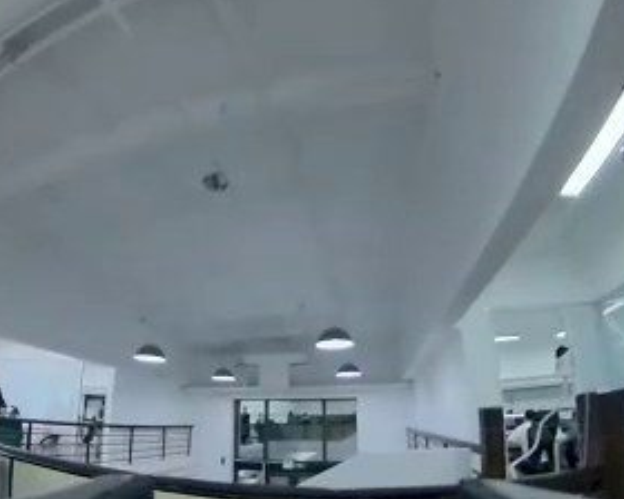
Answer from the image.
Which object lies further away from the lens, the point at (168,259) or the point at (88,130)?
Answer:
point at (168,259)
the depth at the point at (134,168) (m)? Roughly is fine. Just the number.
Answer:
3.1
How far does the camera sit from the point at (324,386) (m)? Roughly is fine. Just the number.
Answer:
6.7
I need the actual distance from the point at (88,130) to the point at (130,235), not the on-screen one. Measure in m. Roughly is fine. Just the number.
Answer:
1.6
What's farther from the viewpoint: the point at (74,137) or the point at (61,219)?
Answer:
point at (61,219)
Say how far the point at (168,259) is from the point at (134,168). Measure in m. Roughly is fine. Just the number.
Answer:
1.7
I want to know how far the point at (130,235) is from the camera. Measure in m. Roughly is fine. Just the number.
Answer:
3.9
